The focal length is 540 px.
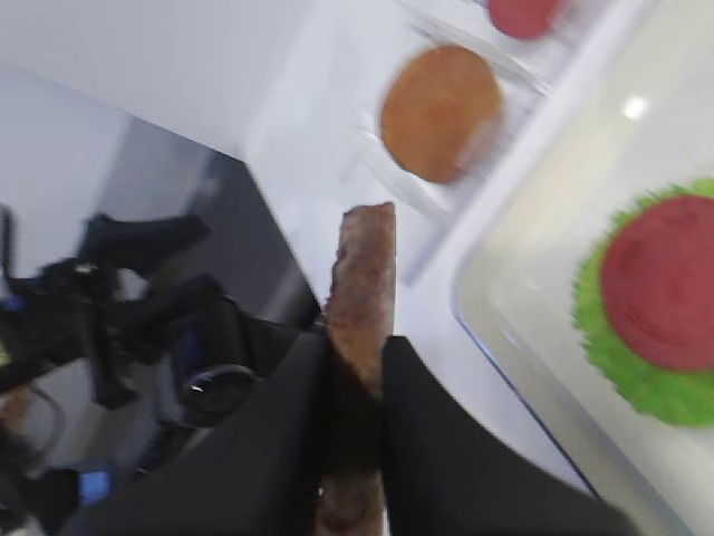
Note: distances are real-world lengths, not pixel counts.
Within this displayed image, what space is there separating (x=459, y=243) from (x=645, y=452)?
0.640 ft

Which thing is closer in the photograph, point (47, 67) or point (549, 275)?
point (549, 275)

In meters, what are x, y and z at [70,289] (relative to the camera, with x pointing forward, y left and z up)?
(0.379, 0.200, -0.027)

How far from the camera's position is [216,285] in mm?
381

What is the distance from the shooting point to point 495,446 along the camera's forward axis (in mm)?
75

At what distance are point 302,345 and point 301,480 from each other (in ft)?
0.114

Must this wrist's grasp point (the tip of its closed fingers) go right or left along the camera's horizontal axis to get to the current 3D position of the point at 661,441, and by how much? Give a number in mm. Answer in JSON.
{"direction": "right", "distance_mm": 153}

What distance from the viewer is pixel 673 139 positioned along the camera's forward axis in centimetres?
31.7

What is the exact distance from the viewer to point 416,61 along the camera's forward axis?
369 millimetres

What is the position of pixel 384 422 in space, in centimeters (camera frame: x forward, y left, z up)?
(10.6, -0.5, -3.3)

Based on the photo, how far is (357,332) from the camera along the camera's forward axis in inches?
4.39

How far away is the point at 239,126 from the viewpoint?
2.676 ft

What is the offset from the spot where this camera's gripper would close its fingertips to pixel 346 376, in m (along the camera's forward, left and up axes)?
(-0.013, 0.002, 0.000)

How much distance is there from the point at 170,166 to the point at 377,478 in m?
1.011

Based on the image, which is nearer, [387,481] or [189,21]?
[387,481]

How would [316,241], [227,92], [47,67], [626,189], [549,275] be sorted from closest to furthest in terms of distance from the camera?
[626,189]
[549,275]
[316,241]
[47,67]
[227,92]

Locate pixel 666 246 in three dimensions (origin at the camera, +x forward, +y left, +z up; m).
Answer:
(0.274, -0.153, 0.002)

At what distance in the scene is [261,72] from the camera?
78.4 centimetres

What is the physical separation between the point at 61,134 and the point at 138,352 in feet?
2.315

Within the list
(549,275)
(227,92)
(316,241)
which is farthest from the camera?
(227,92)

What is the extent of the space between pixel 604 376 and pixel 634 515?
69 millimetres

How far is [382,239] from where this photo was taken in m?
0.122

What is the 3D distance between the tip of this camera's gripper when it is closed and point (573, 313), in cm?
22.8

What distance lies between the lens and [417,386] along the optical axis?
93 mm

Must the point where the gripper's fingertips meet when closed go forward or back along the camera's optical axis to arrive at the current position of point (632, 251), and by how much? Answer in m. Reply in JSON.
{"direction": "forward", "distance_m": 0.165}

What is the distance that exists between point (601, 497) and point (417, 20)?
1.471 feet

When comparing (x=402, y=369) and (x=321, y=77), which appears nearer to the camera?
(x=402, y=369)
